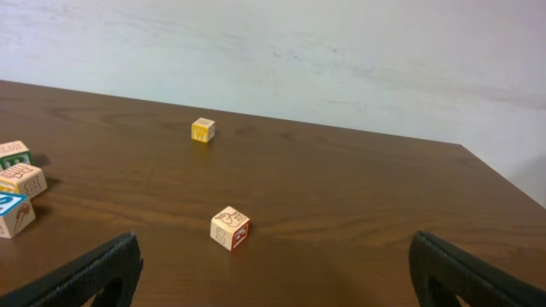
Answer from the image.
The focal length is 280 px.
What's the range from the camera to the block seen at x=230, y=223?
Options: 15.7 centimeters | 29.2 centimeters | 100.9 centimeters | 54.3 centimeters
29.2 centimeters
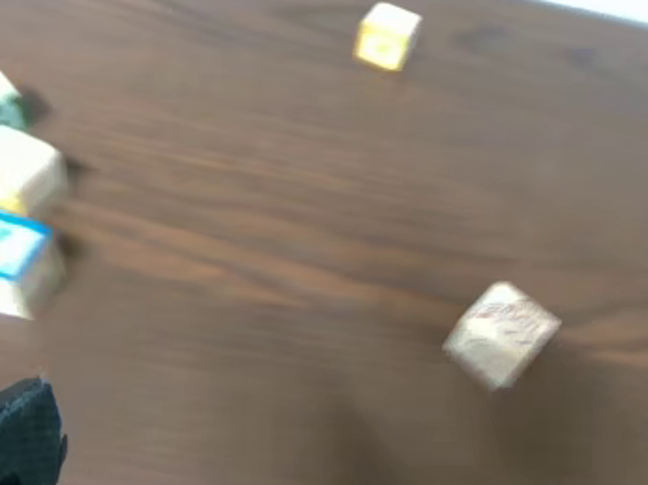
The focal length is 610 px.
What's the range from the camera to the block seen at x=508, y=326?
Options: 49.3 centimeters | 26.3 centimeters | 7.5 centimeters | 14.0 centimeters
26.3 centimeters
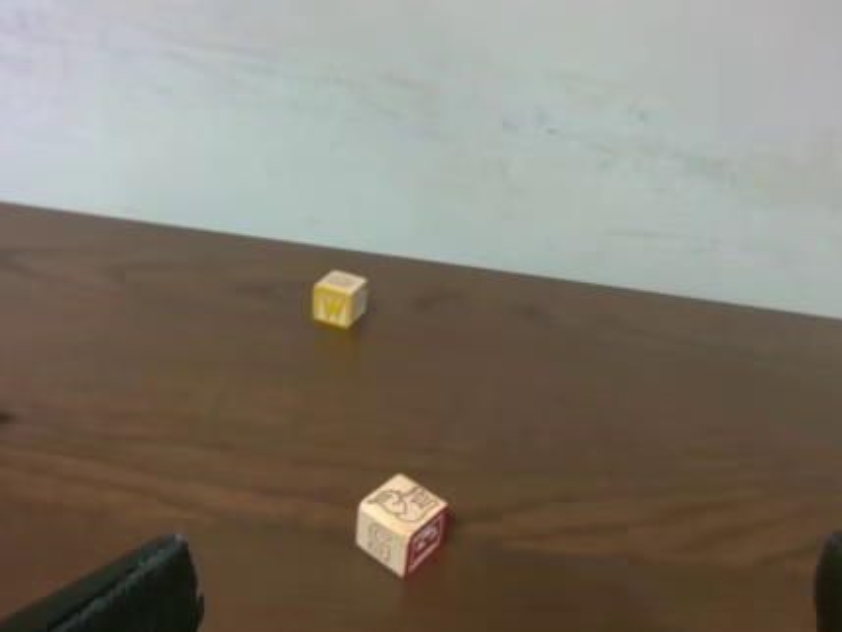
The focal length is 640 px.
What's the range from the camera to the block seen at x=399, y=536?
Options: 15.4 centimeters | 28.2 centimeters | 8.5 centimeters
28.2 centimeters
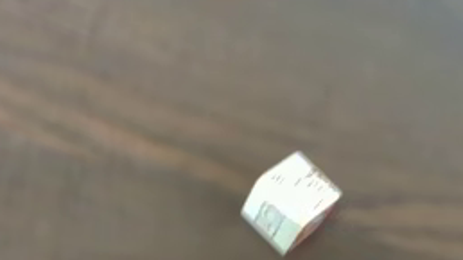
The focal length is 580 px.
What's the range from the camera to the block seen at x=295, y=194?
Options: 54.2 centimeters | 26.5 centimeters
26.5 centimeters
